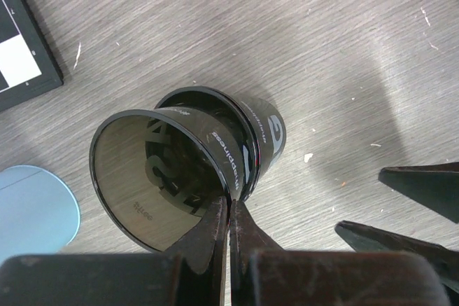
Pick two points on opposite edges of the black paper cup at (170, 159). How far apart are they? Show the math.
True span: about 8.3 cm
Opposite edges: (103, 206), (226, 122)
Apparent span = sqrt((226 - 103)^2 + (206 - 122)^2) = 149 px
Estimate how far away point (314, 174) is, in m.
0.304
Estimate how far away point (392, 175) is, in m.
0.232
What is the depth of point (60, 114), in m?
0.304
